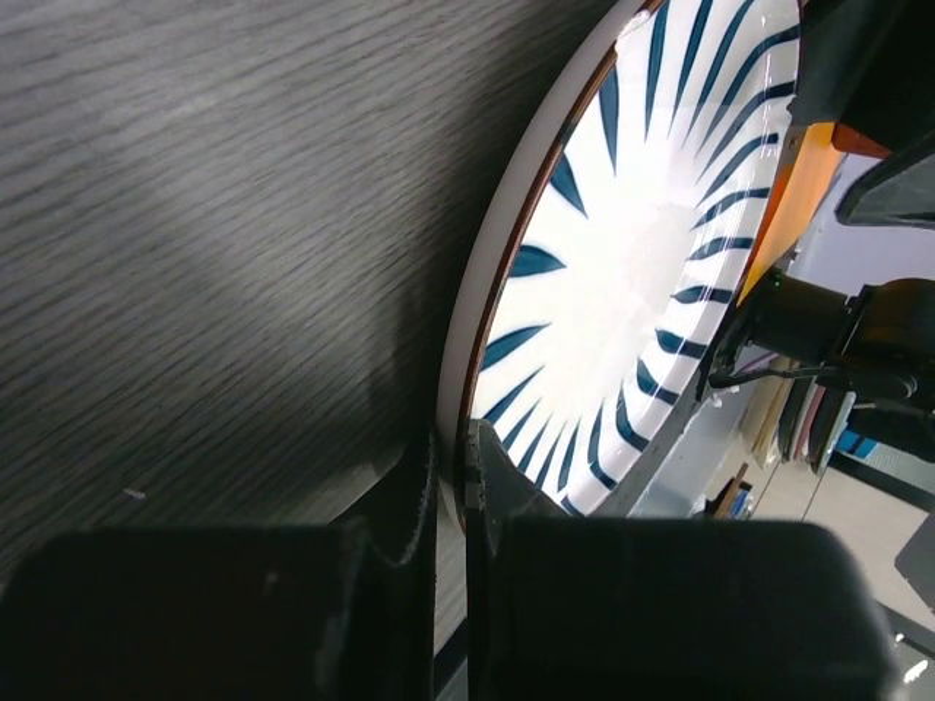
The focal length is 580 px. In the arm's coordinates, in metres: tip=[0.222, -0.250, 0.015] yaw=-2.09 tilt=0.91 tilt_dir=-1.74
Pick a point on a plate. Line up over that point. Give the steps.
Plate: pixel (618, 234)
Where the gripper would land: (440, 415)
Gap right in the image ~ 0.074 m
Gap up in the image ~ 0.030 m
Image right, in the arm's axes = (cos(yaw), sin(yaw)) = (cos(-2.09), sin(-2.09)) = (-0.496, -0.868)
Image up, in the arm's axes = (-sin(yaw), cos(yaw)) = (0.868, -0.496)
Move = gap right * image right + gap up * image up = 0.074 * (-0.496, -0.868) + 0.030 * (0.868, -0.496) = (-0.011, -0.079) m
Goal = tip + move = (0.222, -0.250) + (-0.011, -0.079) = (0.211, -0.329) m
Length of the move = sqrt((-0.011)**2 + (-0.079)**2) = 0.080 m
Already lined up (within 0.02 m)? 0.080 >= 0.02, so no
